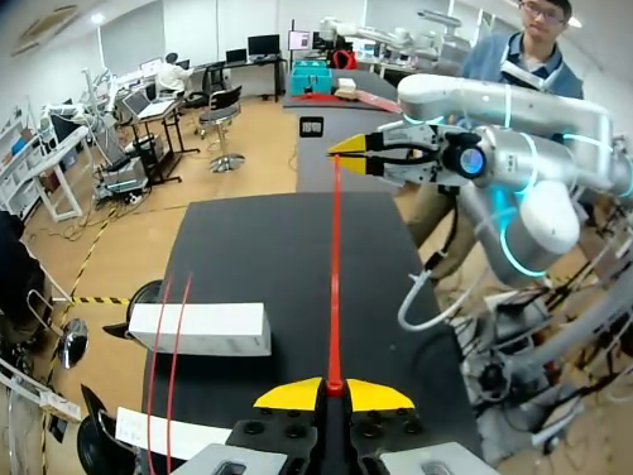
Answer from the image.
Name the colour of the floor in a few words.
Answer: Light tan or orange-brown
Is distance camera to the black tabletop at x=281, y=244 smaller than 40 centimeters? Yes or no?
Answer: No.
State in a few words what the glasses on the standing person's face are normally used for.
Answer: Helping someone see clearly
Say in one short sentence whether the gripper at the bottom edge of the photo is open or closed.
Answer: The gripper is closed on the end of a red strip.
Which is closer to the camera if you compare the point at x=249, y=123 and the point at x=321, y=116?
Answer: point at x=321, y=116
